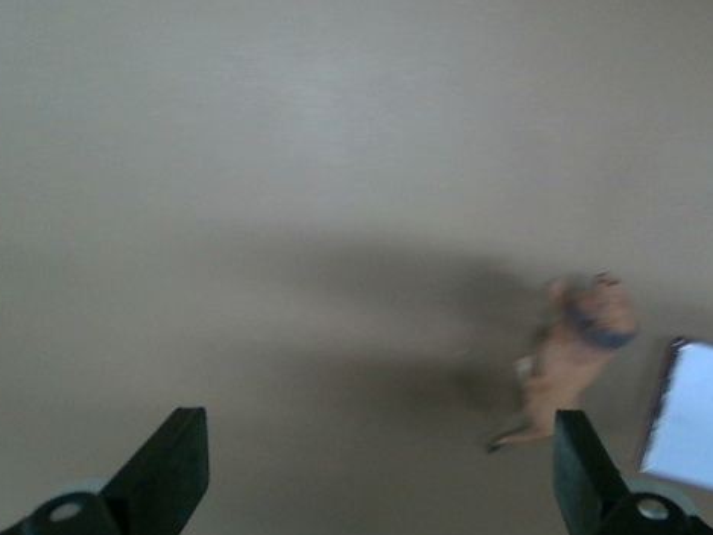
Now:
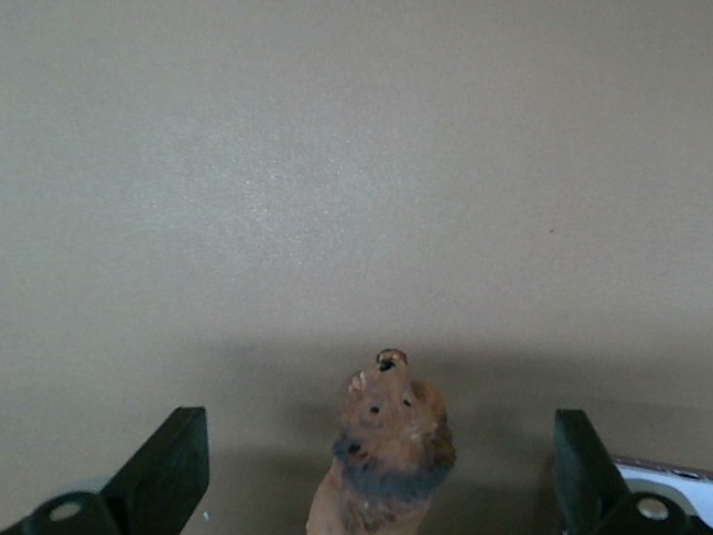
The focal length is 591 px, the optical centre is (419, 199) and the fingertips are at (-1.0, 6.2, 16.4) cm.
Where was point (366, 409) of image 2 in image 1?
[595, 303]
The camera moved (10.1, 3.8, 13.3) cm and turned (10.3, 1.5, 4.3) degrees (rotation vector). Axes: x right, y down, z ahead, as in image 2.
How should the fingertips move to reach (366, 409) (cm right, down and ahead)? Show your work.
In image 1: (595, 303)
Lens distortion: small
With the camera's turn undone = (595, 303) rotated by (-10.3, -1.5, -4.3) degrees = (598, 402)
Disparity in x = 598 - 366 = 232 px
Pixels from centre = 598 - 419 = 179 px
Depth = (focal length * move right - pixels from centre * move ahead) / disparity = (591 * 10.1 - 179 * 13.3) / 232 = (5969.1 - 2380.7) / 232 = 3588.4 / 232 = 15.5 cm
Right of the camera = (x - centre x) * depth / focal length = (366 - 419) * 15.5 / 591 = -1.4 cm
Down from the camera = (y - centre y) * depth / focal length = (409 - 199) * 15.5 / 591 = 5.5 cm
Offset = (right, down, depth) - fingertips = (-1.4, 5.5, 15.5) - (-1.0, 6.2, 16.4) = (-0.4, -0.7, -0.9) cm
Between the fingers? yes
